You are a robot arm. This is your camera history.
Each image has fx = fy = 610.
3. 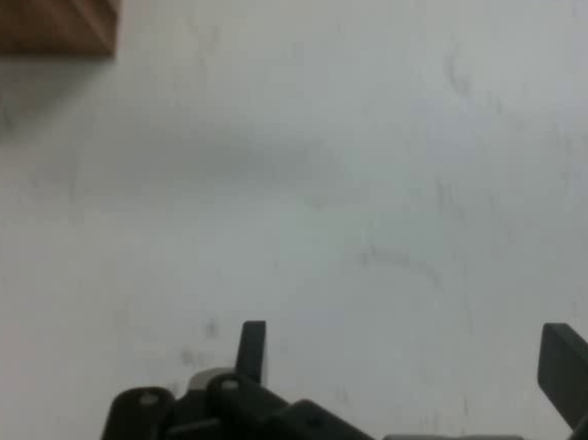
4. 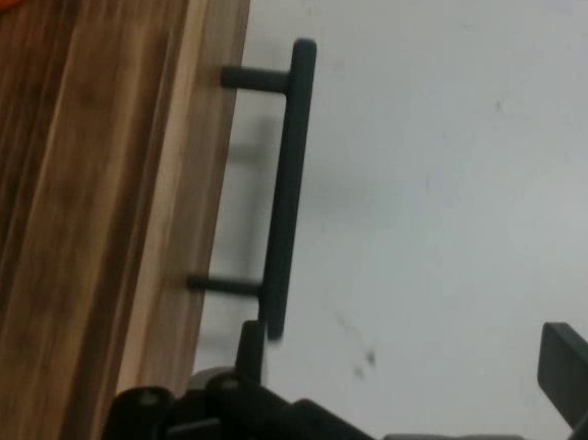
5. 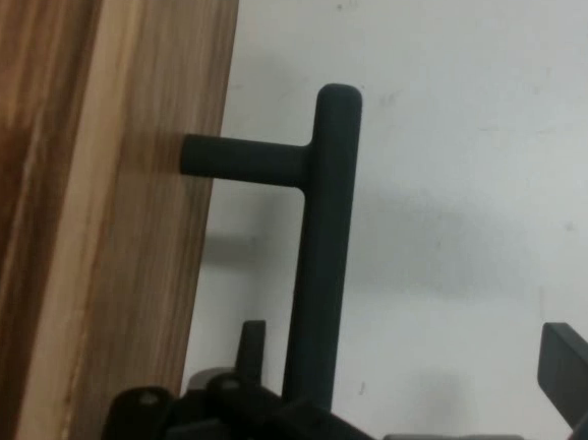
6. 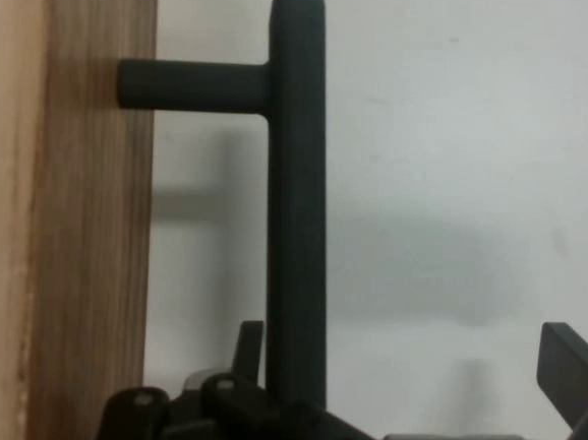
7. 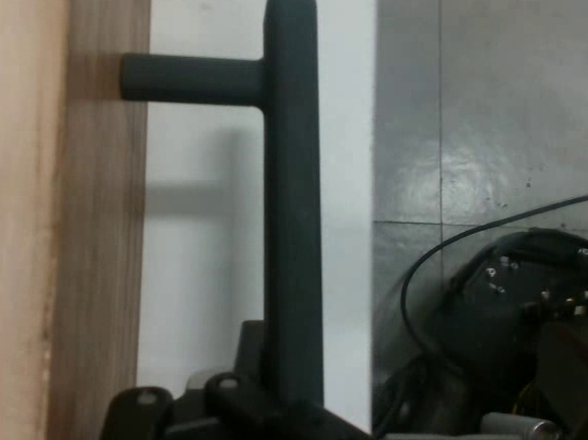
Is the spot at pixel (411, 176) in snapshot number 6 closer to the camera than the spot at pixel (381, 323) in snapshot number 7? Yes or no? yes
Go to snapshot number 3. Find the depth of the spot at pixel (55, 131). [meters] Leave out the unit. 0.40
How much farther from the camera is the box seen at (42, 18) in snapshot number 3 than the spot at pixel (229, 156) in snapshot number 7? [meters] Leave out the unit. 0.11
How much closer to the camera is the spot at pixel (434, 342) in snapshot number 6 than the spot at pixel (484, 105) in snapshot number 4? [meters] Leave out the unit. 0.20
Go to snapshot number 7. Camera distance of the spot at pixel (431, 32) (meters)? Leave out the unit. 0.93
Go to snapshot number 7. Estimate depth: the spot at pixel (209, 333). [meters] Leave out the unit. 0.24
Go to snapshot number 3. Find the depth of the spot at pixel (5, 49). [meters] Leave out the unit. 0.40
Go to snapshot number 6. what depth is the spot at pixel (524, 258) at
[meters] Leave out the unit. 0.24
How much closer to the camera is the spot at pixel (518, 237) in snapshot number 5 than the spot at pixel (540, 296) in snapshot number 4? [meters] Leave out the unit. 0.14
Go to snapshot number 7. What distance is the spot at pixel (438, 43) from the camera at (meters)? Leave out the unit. 0.92
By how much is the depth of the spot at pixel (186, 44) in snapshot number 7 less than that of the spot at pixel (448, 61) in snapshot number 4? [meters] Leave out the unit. 0.19
